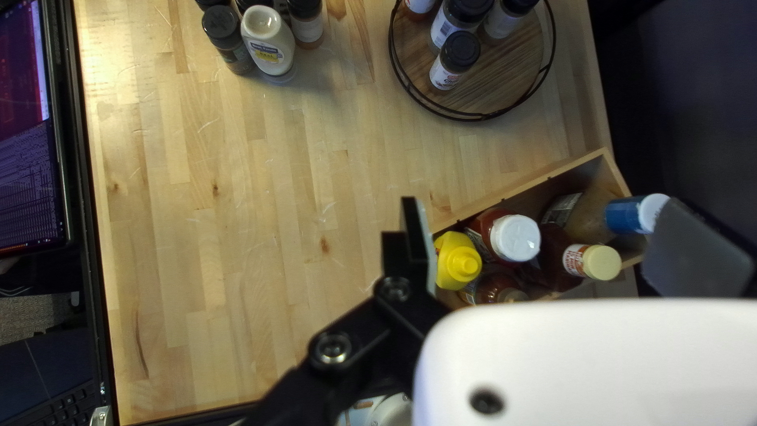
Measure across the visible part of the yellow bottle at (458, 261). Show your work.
True size ≈ 6.7 cm
Edge pixels: (456, 232), (460, 289)
Size in the image = √((460 - 456)² + (289 - 232)²) = 57 px
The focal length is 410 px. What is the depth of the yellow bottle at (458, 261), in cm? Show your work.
Distance from the camera = focal length × true size / size in the image = 410 × 6.7 / 57 = 48.2 cm
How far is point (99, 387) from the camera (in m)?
0.559
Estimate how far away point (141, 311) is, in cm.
56.9
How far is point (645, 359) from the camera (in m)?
0.075
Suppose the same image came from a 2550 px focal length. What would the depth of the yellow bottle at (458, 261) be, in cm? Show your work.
Distance from the camera = focal length × true size / size in the image = 2550 × 6.7 / 57 = 299.7 cm
